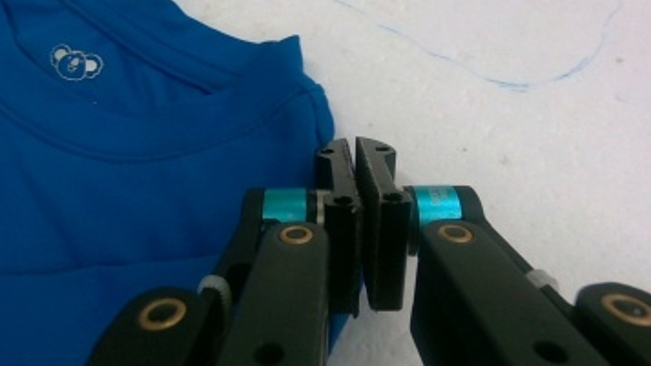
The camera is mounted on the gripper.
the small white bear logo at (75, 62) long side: 1.7 centimetres
